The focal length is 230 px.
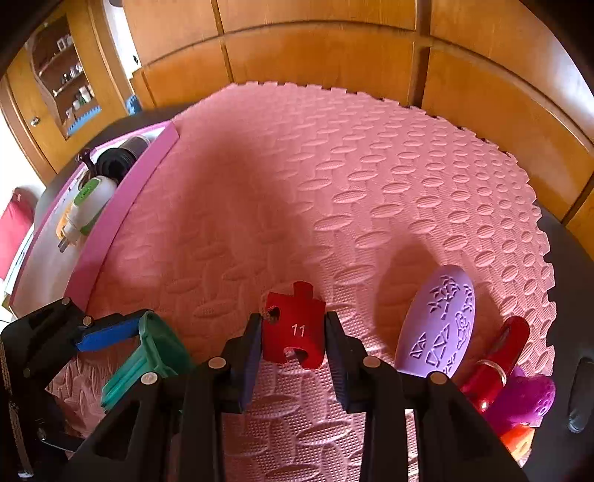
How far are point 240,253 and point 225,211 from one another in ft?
0.15

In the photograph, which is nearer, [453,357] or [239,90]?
[453,357]

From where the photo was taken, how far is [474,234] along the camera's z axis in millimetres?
147

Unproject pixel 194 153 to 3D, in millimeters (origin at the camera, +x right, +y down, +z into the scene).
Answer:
(-115, -124, 231)

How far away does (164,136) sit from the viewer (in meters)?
0.22

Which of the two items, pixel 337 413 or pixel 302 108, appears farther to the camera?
pixel 302 108

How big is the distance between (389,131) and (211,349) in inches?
11.16

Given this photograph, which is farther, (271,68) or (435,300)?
(271,68)

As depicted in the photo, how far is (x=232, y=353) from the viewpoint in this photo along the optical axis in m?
0.08

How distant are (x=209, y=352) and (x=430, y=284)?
0.13 m

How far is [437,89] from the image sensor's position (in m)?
0.22

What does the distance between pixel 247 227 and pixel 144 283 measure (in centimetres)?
9.2

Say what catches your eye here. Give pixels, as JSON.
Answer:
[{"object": "magenta knobbly toy", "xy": [527, 400]}, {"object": "orange block", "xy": [520, 441]}, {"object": "glossy red cylinder", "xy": [498, 360]}]

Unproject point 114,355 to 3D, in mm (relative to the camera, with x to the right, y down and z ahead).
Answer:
(-131, 72, 119)

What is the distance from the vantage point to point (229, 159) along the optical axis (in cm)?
21.4

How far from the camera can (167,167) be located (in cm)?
22.4

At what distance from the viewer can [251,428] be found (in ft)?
0.32

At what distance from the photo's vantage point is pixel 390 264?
142 millimetres
